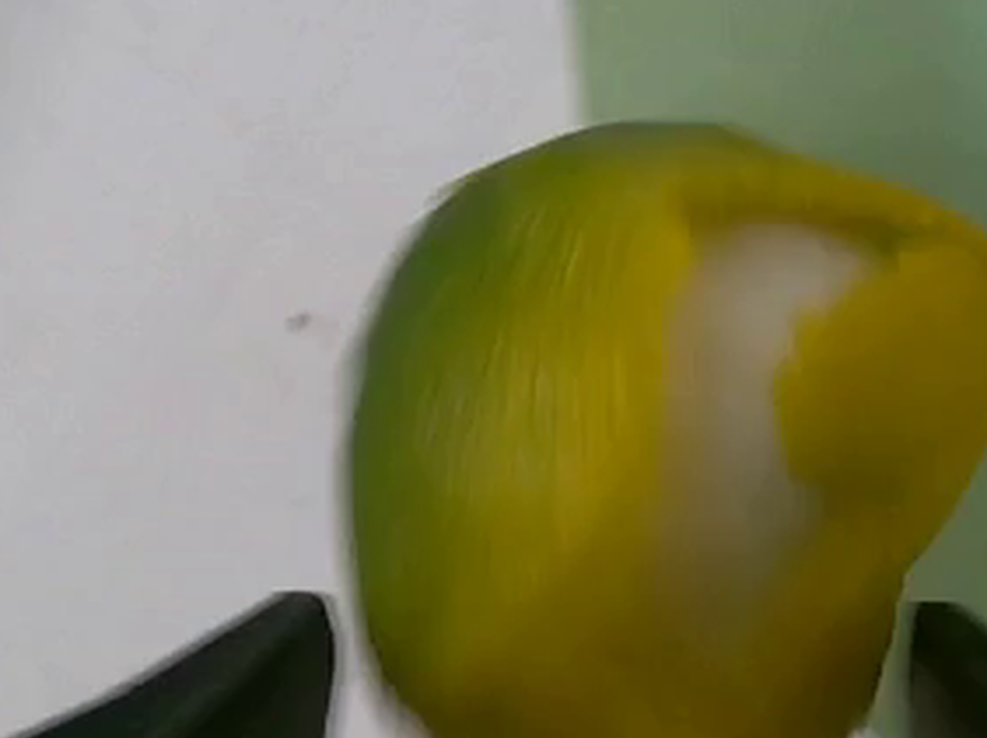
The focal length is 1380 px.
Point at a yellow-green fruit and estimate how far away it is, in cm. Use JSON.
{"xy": [684, 372], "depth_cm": 11.0}
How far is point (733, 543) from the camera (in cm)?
11.3
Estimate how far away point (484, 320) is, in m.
0.115
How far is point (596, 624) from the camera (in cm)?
11.0
